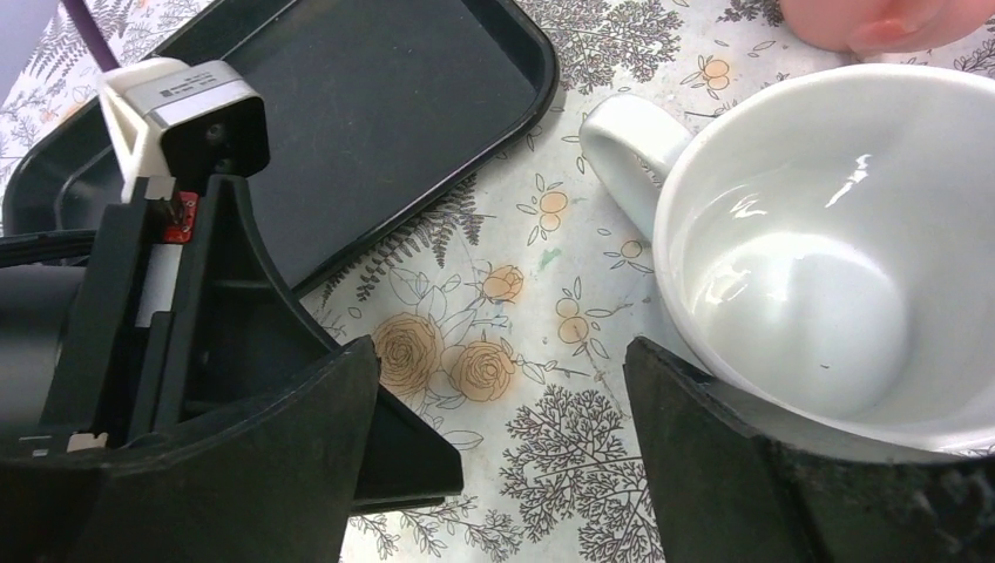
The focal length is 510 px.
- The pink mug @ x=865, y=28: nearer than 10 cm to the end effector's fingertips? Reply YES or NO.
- NO.
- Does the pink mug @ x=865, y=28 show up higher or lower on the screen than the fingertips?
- Higher.
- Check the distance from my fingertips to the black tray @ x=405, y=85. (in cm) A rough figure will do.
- Approx. 20 cm.
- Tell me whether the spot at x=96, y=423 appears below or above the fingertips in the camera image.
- Below.
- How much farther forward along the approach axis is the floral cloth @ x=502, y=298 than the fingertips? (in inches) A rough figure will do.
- Approx. 2 in.
